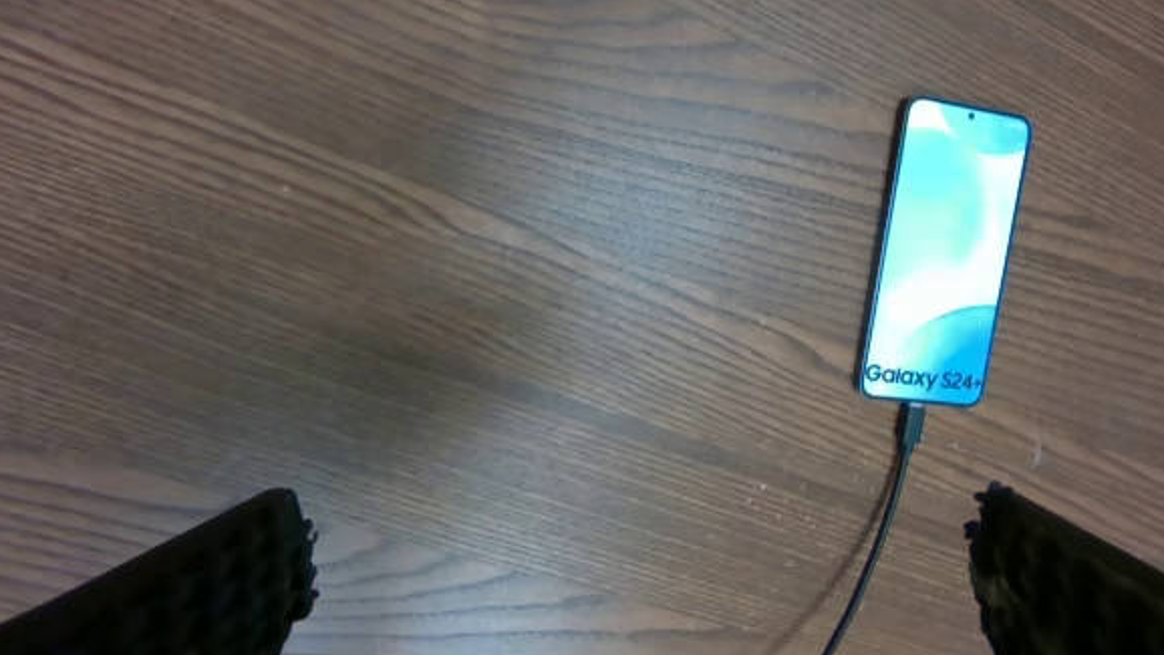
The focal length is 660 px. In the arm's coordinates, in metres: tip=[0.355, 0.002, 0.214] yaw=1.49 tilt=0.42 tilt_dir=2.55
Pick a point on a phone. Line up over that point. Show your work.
Phone: pixel (965, 142)
Spot straight below the gripper: (520, 325)
Error right in the image ≈ 0.226 m
Error up in the image ≈ 0.094 m
Image right, in the arm's axes = (cos(yaw), sin(yaw)) = (cos(1.49), sin(1.49)) = (0.081, 0.997)
Image up, in the arm's axes = (-sin(yaw), cos(yaw)) = (-0.997, 0.081)
Move = error right × image right + error up × image up = 0.226 × (0.081, 0.997) + 0.094 × (-0.997, 0.081) = (-0.075, 0.233) m
Target = tip + move = (0.355, 0.002) + (-0.075, 0.233) = (0.280, 0.235) m
Length of the move = √((-0.075)² + 0.233²) = 0.245 m
Lined up to begin with (within 0.02 m)? 0.245 ≥ 0.02, so no
